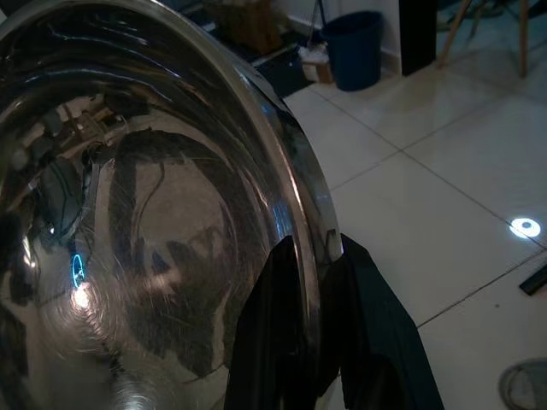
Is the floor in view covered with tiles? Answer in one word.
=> Yes
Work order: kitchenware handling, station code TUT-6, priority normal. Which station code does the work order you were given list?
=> TUT-6
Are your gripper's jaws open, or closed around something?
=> Closed around a rim
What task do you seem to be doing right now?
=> Holding a shiny metal bowl
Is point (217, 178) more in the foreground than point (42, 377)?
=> yes
